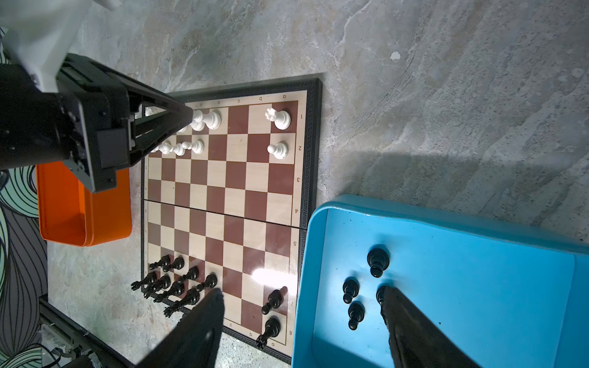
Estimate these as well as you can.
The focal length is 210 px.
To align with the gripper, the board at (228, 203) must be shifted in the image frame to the right.
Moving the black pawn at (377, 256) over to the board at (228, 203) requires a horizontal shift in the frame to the left.
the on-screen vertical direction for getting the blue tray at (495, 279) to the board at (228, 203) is up
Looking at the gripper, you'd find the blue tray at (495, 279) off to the right in this shot.
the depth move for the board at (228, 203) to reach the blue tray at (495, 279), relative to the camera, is closer
